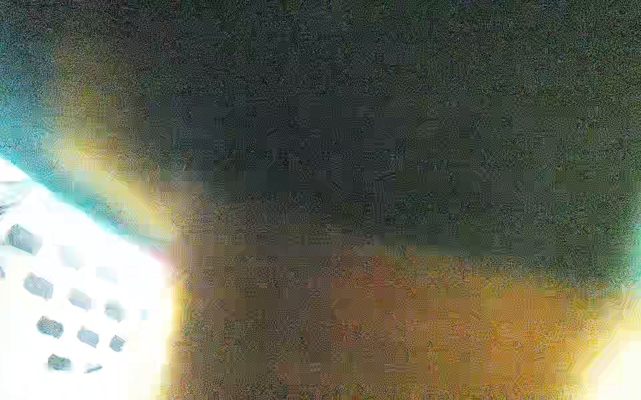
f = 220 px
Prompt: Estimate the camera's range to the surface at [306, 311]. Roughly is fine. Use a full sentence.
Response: The surface at [306, 311] appears at a camera distance of 2 centimetres.

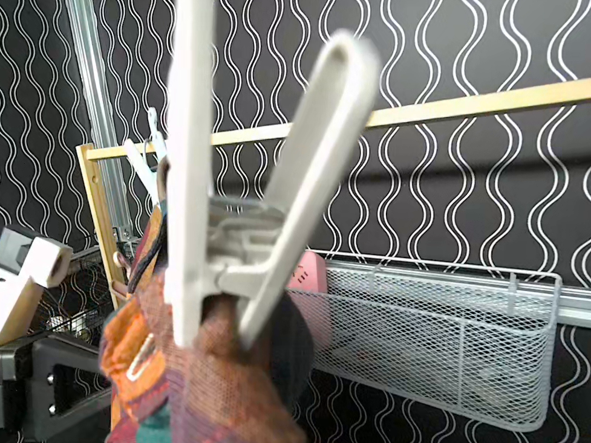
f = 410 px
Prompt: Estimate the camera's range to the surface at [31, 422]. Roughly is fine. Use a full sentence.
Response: The surface at [31, 422] appears at a camera distance of 25 centimetres.

